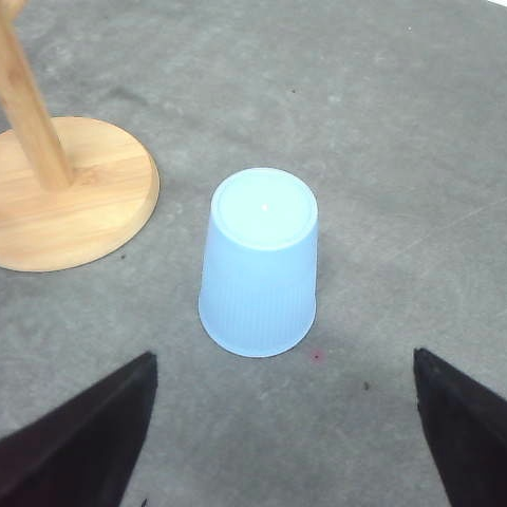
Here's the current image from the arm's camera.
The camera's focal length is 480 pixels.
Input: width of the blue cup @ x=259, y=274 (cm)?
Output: 6.5 cm
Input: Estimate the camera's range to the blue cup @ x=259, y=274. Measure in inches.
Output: 9.9 in
